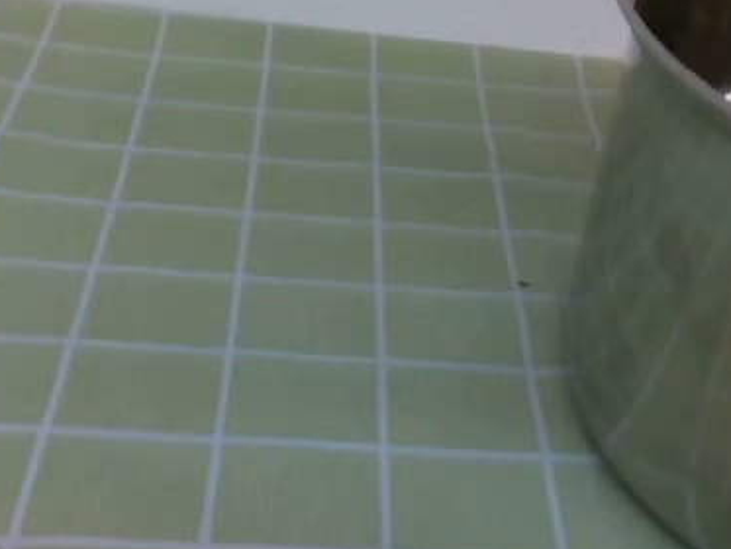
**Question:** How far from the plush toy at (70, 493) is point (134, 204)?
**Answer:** No plush toy in view, so I can't say.

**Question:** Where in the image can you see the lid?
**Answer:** I can't find the lid in this picture.

